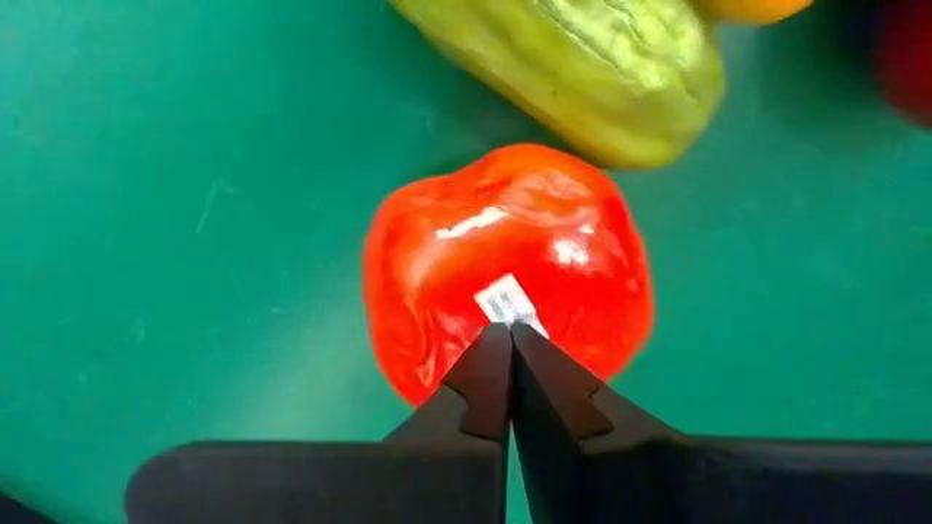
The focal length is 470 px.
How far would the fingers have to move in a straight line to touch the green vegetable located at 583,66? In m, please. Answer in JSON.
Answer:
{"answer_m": 0.067}
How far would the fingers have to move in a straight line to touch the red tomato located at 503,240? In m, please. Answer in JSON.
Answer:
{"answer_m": 0.028}
